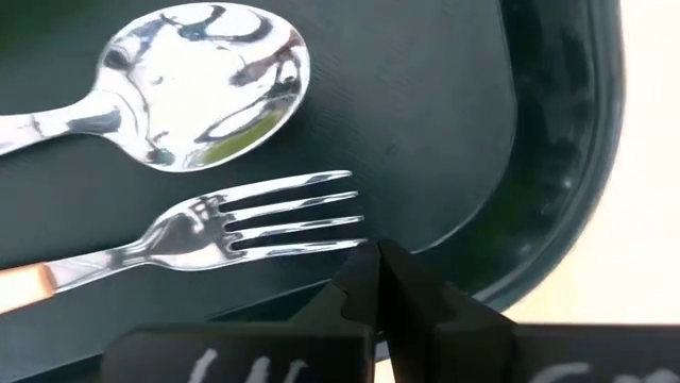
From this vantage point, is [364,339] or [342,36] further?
[342,36]

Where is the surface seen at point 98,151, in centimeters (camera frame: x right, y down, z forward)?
(-7.7, -1.3, 10.7)

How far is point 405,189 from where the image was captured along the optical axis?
124 millimetres

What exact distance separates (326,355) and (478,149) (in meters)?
0.108

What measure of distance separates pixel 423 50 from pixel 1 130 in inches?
5.10

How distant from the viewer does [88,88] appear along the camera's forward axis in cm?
10.1

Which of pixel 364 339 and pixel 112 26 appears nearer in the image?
pixel 364 339

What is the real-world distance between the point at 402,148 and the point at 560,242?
0.067 metres

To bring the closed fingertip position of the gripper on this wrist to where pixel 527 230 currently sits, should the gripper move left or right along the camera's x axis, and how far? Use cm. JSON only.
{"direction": "right", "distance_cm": 5.7}

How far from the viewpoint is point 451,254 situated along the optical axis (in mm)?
124

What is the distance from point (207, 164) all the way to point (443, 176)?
8.1 cm

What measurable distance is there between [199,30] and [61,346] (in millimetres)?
112

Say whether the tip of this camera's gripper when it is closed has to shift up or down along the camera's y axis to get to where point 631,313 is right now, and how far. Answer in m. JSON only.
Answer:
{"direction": "down", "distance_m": 0.029}

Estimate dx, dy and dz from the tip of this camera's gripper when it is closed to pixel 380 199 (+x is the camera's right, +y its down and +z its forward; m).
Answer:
(0.004, -0.016, 0.015)

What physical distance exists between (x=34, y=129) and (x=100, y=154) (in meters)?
0.017

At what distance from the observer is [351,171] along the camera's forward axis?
0.120 m

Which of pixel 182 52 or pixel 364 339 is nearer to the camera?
pixel 364 339

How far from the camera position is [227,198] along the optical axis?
4.45 inches

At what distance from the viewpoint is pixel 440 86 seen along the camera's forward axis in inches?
4.65

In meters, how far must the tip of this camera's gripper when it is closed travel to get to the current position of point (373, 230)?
0.017

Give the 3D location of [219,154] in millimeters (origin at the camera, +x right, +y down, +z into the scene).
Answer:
(-37, -12, 105)

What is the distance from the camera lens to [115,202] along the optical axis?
111 millimetres

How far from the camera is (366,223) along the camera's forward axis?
0.125 metres

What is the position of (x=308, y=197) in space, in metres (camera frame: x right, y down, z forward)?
(-0.011, 0.002, 0.119)

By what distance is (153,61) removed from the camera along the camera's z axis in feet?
0.322
